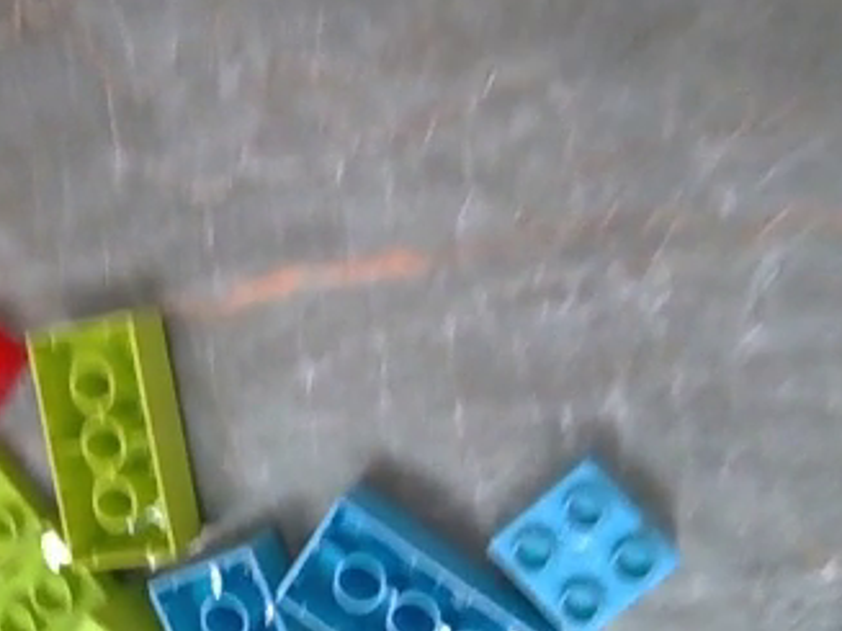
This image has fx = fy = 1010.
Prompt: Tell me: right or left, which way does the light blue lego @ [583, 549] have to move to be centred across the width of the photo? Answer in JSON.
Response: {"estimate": "left"}

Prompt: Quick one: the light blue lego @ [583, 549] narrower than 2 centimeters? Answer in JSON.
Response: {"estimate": false}

